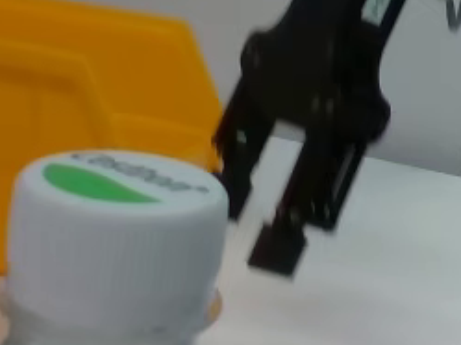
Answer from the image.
* **the bottle cap breadth:** 3.1 centimetres
